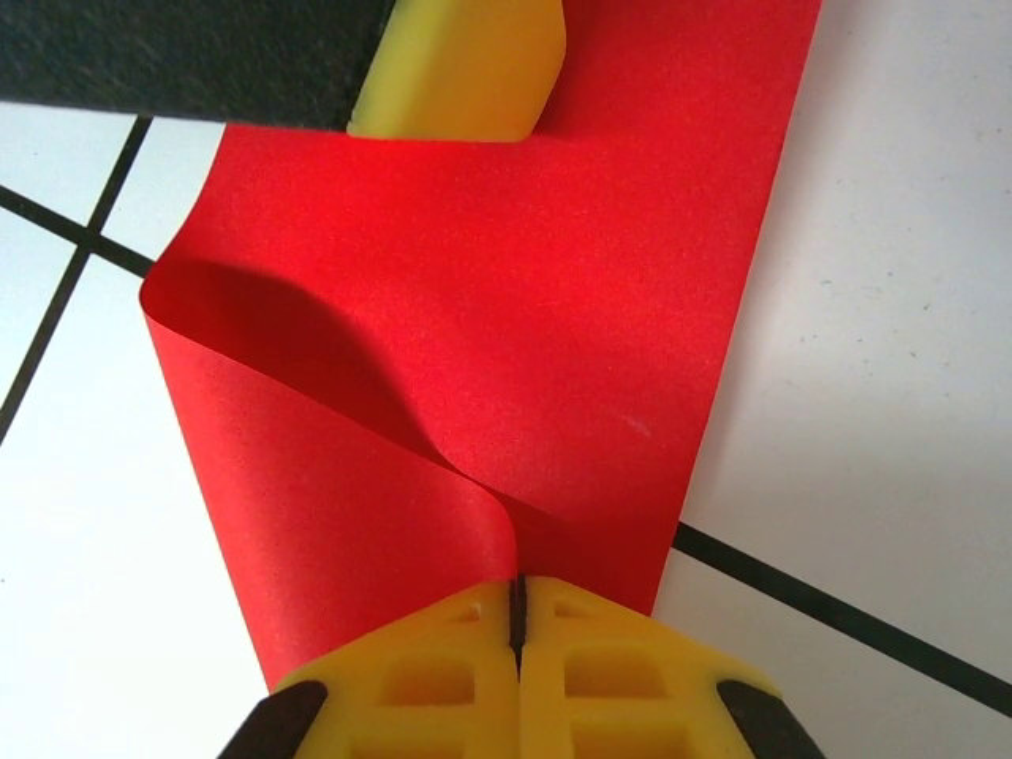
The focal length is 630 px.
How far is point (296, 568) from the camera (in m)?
0.101
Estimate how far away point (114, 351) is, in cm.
11.7
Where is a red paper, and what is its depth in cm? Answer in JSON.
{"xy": [440, 356], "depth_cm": 10.1}
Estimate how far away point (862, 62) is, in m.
0.093
